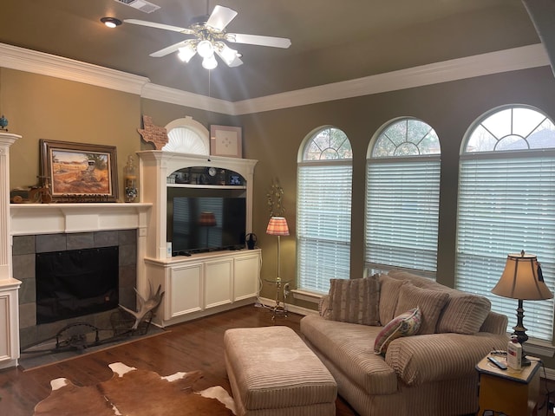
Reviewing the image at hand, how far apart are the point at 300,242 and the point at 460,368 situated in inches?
121

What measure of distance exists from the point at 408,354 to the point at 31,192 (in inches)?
150

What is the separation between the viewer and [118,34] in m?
4.24

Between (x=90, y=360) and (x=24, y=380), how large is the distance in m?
0.57

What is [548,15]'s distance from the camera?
5.90 feet

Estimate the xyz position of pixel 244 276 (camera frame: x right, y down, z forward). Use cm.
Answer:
(-48, 99, 594)

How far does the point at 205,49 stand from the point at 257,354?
2.25 meters

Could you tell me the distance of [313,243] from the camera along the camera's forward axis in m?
5.64

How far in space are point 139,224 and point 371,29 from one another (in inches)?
136

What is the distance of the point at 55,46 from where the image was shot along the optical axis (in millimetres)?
4195

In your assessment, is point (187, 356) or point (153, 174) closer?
point (187, 356)

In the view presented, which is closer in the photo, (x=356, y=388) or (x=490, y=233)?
(x=356, y=388)

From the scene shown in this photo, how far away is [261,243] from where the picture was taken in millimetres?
6191

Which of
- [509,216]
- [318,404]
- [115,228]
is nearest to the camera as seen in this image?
[318,404]

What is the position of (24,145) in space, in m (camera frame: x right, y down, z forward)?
(-2.56, -0.64, 4.21)

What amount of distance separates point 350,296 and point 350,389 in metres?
0.97

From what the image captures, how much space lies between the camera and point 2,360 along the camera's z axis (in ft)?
12.4

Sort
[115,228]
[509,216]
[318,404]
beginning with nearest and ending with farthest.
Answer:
[318,404] → [509,216] → [115,228]

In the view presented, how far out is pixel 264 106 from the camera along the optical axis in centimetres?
605

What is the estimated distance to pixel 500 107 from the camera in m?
4.05

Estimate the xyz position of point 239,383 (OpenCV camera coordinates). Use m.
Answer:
(-0.26, 1.22, 2.90)

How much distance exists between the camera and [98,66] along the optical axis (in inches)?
182

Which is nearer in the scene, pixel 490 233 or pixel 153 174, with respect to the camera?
pixel 490 233
